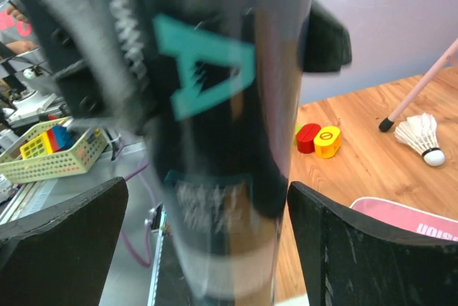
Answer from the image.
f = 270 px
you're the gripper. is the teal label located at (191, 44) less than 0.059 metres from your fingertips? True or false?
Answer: False
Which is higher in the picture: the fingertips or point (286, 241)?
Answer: The fingertips
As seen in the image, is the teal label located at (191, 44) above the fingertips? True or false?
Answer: True
